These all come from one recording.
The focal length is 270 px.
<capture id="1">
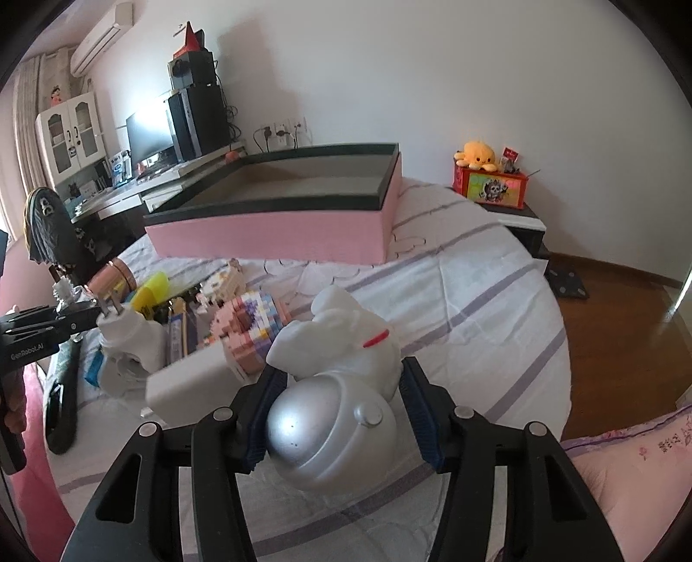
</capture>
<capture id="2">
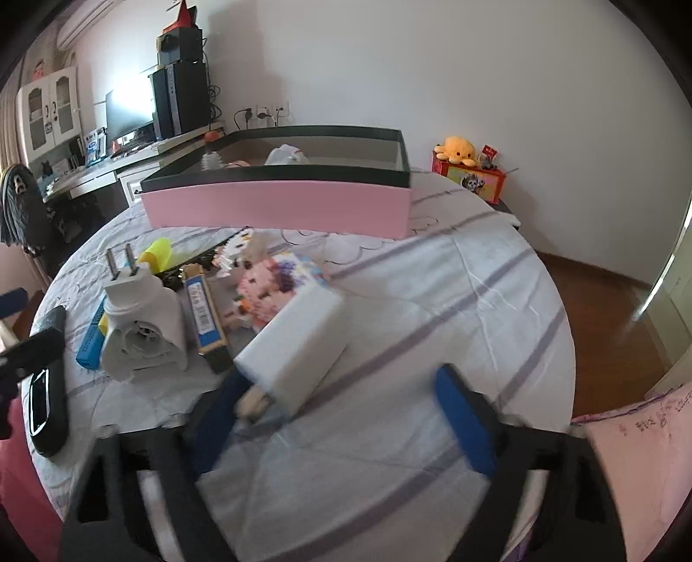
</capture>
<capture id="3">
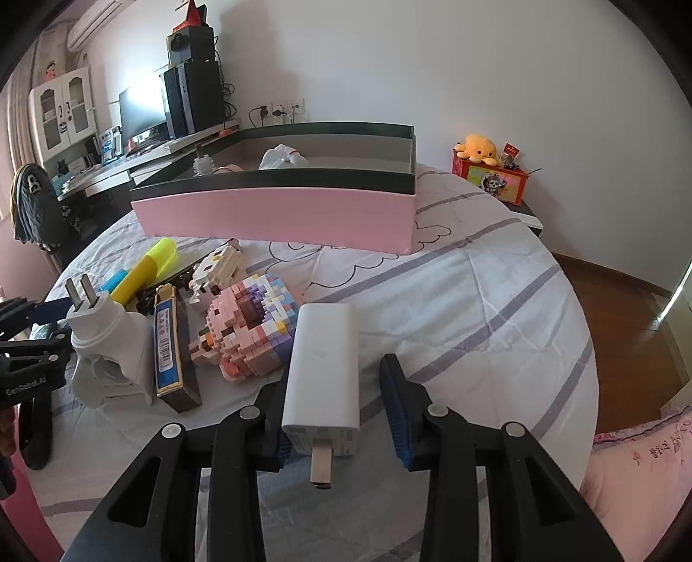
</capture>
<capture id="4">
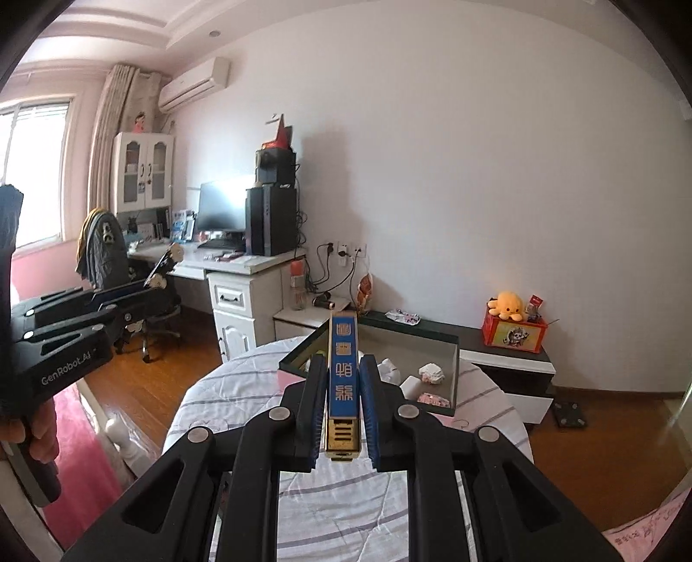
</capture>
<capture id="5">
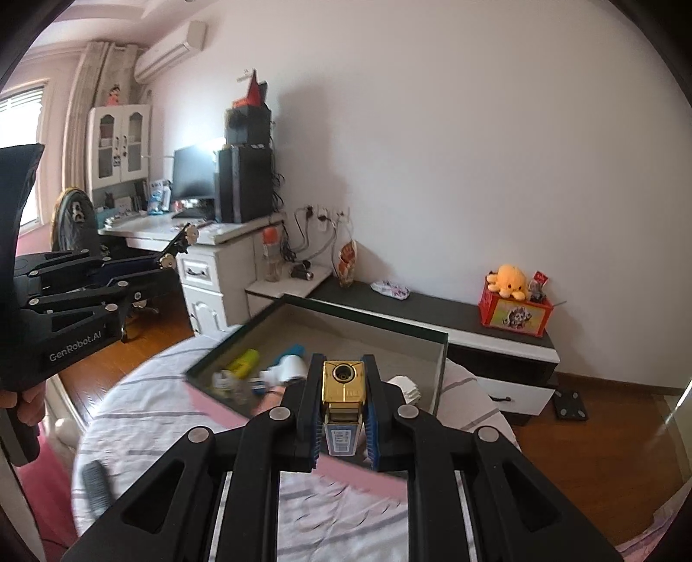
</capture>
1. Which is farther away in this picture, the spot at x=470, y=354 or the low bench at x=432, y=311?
Between the spot at x=470, y=354 and the low bench at x=432, y=311, the object deeper in the scene is the low bench at x=432, y=311.
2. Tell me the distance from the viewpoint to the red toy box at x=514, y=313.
The depth of the red toy box at x=514, y=313 is 97.6 cm.
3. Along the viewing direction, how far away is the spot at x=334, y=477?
The depth at the spot at x=334, y=477 is 21.7 cm.
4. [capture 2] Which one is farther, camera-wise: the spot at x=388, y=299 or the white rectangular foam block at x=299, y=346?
Out of the spot at x=388, y=299 and the white rectangular foam block at x=299, y=346, the one further from the camera is the spot at x=388, y=299.
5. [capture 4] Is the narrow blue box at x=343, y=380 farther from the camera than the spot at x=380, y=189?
No
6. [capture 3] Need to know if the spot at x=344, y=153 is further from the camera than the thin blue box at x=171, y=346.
Yes
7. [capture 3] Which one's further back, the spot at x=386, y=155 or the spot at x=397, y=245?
As for the spot at x=386, y=155 and the spot at x=397, y=245, the farther away is the spot at x=386, y=155.
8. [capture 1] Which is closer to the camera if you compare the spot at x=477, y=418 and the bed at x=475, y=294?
Between the spot at x=477, y=418 and the bed at x=475, y=294, the one more in the foreground is the spot at x=477, y=418.
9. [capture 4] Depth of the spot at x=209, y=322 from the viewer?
From the lens, the spot at x=209, y=322 is about 212.6 cm away.
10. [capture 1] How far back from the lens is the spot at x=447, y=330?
The photo places the spot at x=447, y=330 at a depth of 14.9 cm.
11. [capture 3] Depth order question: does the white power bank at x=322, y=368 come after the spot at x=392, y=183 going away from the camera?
No
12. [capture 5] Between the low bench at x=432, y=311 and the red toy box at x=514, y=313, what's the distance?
The real-world distance between the low bench at x=432, y=311 and the red toy box at x=514, y=313 is approximately 37.8 cm.
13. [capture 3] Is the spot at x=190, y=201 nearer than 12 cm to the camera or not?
No
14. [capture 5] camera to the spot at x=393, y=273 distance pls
The camera is separated from the spot at x=393, y=273 by 132.8 cm.
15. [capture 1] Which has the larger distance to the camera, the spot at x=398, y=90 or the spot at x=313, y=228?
Checking the spot at x=398, y=90 against the spot at x=313, y=228, the farther from the camera turns out to be the spot at x=398, y=90.
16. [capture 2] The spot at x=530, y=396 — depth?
Looking through the camera, the spot at x=530, y=396 is about 10.7 cm away.
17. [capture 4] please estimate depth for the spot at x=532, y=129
The estimated depth of the spot at x=532, y=129 from the camera is 93.9 cm.
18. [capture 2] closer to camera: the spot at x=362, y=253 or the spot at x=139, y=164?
From the camera's viewpoint, the closer of the spot at x=362, y=253 and the spot at x=139, y=164 is the spot at x=362, y=253.
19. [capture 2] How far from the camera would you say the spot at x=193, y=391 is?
The z-distance from the camera to the spot at x=193, y=391 is 11.3 cm.
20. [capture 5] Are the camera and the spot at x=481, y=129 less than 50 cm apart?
No
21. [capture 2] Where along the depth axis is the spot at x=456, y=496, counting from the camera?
In camera coordinates, the spot at x=456, y=496 has a depth of 7.7 cm.
